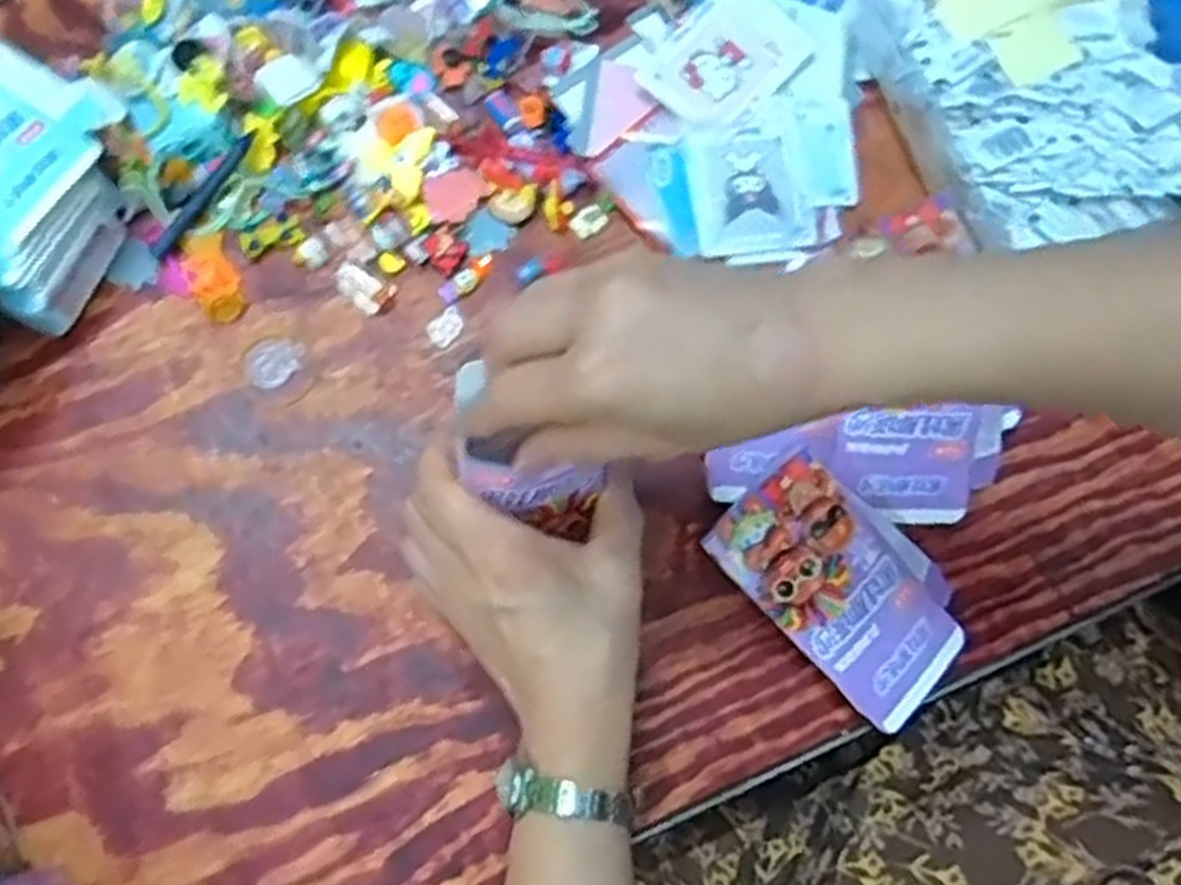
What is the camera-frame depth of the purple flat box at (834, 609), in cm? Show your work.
Edges: (750, 489), (937, 685)
True span parallel to the image plane ≈ 12.4 cm
Span in pixels = √((937 - 750)² + (685 - 489)²) = 271 px
Focal length ≈ 1000 px
Depth = focal length · true span / span in pixels = 1000 · 12.4 / 271 = 45.8 cm
